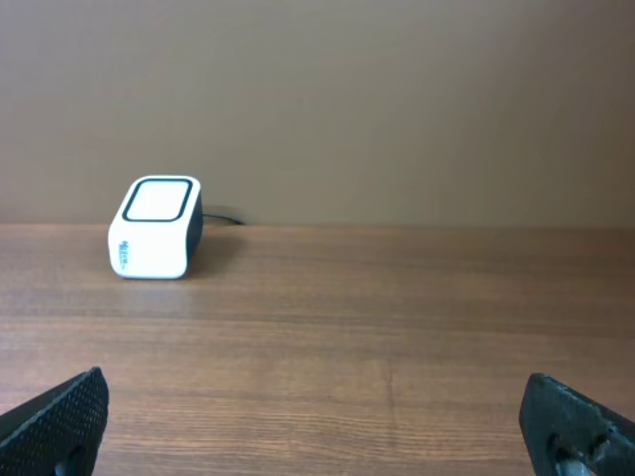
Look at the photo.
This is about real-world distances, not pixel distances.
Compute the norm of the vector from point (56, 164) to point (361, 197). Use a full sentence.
Measured in 3D, the distance from point (56, 164) to point (361, 197) is 17.3 in.
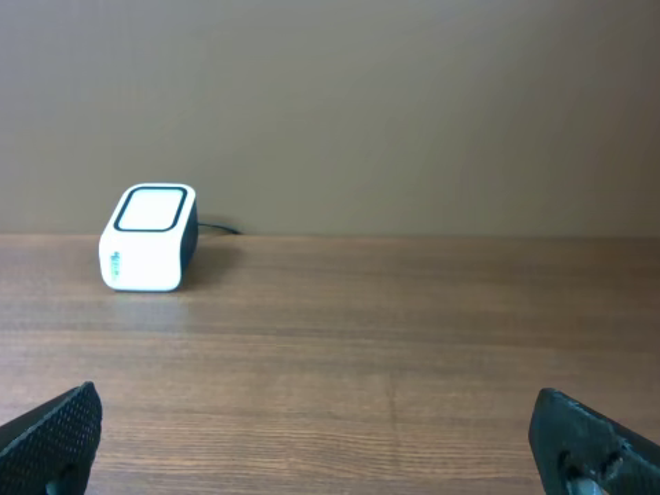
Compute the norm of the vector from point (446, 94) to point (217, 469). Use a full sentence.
Measured in 3D, the distance from point (446, 94) to point (217, 469) is 19.4 in.
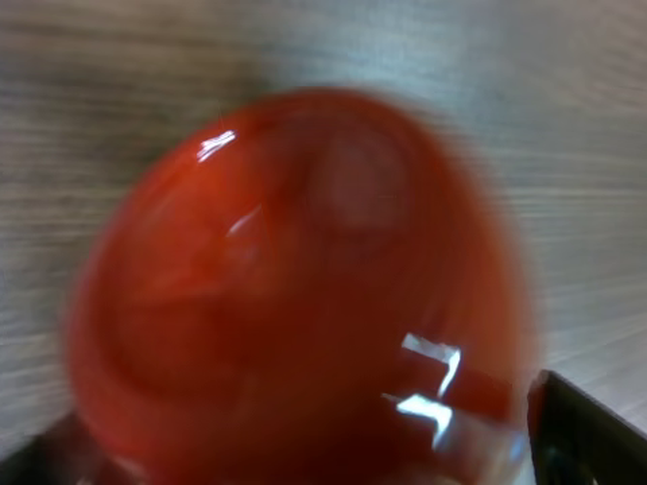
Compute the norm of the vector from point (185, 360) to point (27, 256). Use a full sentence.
Measured in 3D, the distance from point (185, 360) to point (27, 256) is 1.3 in.
